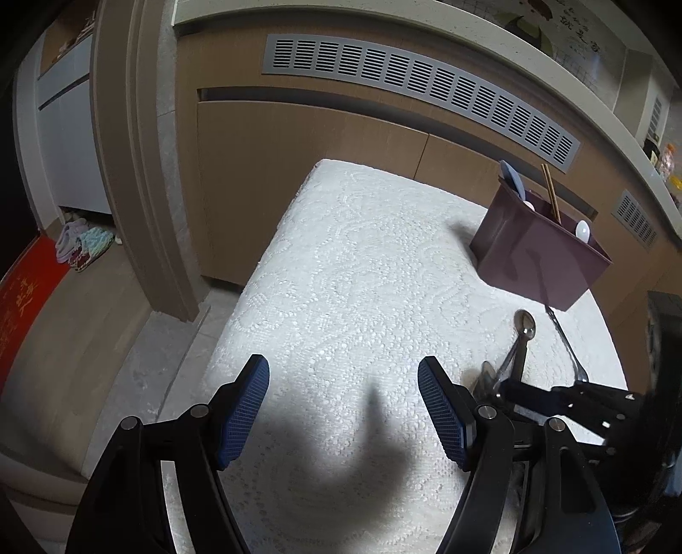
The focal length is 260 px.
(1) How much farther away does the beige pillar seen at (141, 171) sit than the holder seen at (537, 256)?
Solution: 4.9 in
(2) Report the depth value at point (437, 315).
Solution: 8.8 in
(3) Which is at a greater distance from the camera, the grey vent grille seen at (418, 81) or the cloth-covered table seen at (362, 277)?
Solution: the grey vent grille
